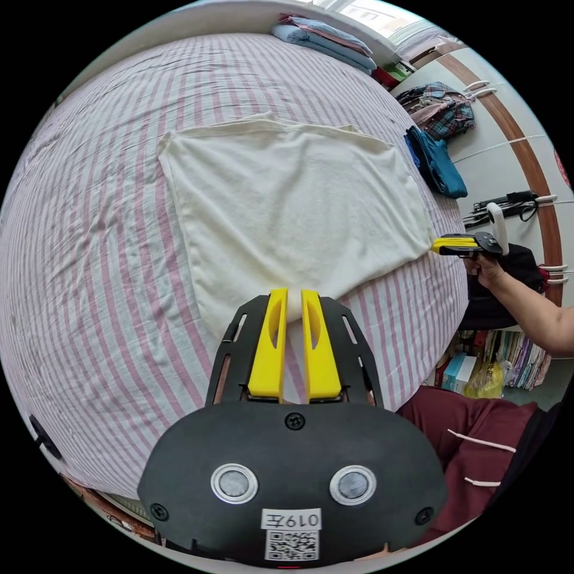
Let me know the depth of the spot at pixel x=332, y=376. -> 2.6 in
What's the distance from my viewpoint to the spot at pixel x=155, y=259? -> 6.5 in
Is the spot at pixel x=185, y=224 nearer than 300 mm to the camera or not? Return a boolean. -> true
